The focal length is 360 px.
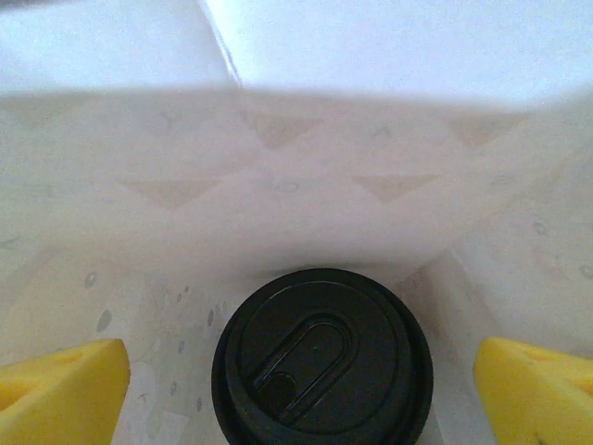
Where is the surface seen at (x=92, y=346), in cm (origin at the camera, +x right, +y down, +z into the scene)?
(-4.8, 2.9, 8.3)

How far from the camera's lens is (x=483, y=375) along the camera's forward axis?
9.0cm

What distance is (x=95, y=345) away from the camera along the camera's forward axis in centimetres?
8.3

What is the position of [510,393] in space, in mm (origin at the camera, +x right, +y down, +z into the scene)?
(46, 39, 79)

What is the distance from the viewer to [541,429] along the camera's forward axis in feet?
0.23

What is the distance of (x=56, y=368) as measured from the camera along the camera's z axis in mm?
73

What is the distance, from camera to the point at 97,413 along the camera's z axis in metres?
0.08

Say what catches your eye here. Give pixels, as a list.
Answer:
- takeout coffee (320, 362)

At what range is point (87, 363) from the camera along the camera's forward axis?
0.08 m

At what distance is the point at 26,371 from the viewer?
0.237 feet

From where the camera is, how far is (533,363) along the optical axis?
74 millimetres
